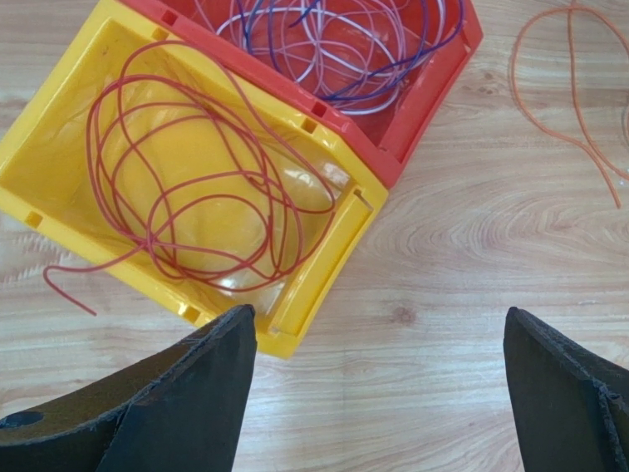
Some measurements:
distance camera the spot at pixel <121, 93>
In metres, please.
0.340 metres
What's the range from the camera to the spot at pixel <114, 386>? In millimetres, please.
93 millimetres
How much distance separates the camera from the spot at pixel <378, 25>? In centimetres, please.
37.0 centimetres
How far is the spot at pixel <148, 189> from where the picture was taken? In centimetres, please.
35.9 centimetres
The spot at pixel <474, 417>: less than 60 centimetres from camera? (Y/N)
Y
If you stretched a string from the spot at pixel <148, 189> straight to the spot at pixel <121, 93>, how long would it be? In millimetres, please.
60 millimetres
